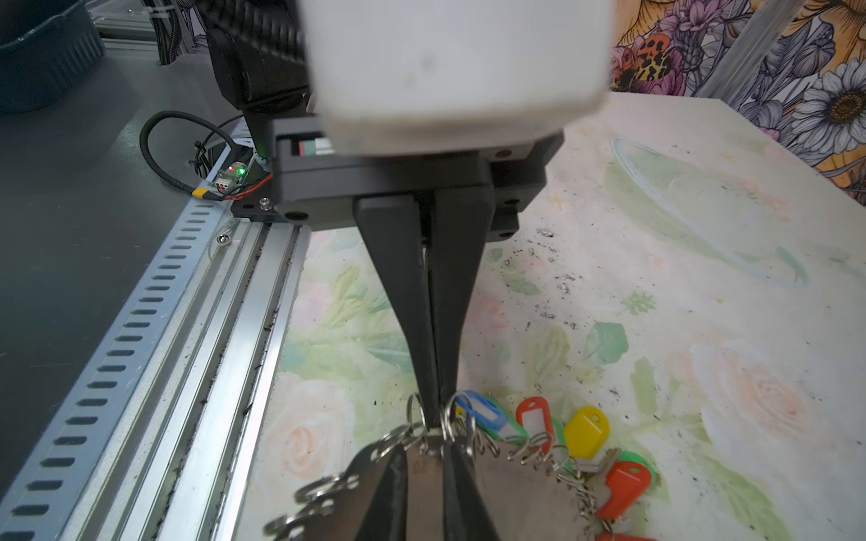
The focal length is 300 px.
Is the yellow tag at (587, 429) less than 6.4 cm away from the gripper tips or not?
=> No
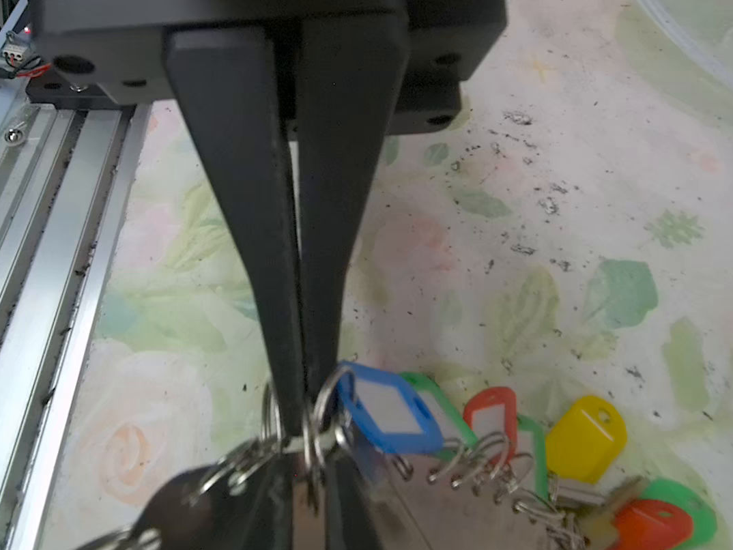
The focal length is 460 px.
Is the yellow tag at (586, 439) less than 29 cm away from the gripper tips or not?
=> Yes
